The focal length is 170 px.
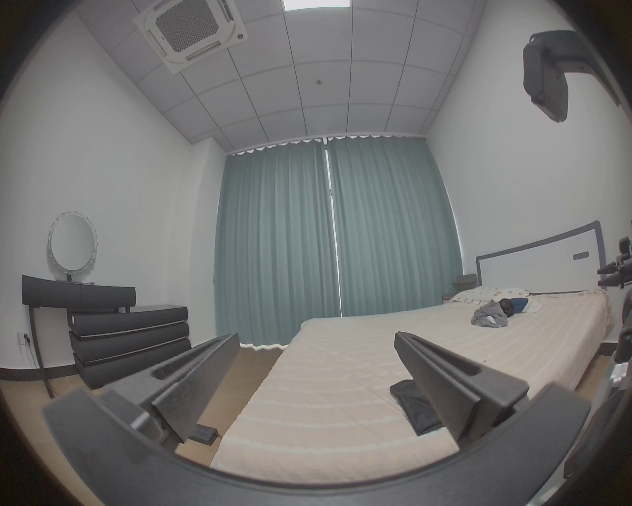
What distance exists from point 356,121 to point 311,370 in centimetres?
278.4

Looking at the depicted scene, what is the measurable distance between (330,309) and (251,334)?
1.035m

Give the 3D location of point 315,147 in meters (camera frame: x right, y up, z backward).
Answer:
(0.019, 1.562, -2.292)

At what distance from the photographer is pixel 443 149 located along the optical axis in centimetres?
181.2

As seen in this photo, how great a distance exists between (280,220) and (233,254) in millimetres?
768

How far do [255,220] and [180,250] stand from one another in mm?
1019

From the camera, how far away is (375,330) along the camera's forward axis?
3.412 ft

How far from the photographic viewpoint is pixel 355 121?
2001mm

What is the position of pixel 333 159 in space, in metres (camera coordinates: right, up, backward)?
(0.268, 1.314, -2.223)

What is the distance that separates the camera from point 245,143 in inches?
90.09

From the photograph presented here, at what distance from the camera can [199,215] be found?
1.881m

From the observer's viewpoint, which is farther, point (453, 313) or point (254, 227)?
point (254, 227)

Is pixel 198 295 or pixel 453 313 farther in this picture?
pixel 198 295

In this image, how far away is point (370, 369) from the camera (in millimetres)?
541

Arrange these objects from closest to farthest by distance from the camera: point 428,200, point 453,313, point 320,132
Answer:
1. point 453,313
2. point 428,200
3. point 320,132

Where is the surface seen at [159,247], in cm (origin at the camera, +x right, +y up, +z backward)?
(-182.8, 7.3, -159.6)

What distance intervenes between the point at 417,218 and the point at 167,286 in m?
3.228

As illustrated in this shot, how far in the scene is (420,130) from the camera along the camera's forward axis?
2.045 metres

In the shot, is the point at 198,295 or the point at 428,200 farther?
the point at 428,200

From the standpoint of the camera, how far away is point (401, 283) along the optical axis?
1.877m

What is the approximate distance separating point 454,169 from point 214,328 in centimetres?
379.4

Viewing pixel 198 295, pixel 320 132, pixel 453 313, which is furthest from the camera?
pixel 320 132

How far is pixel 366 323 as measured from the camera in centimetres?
124.8
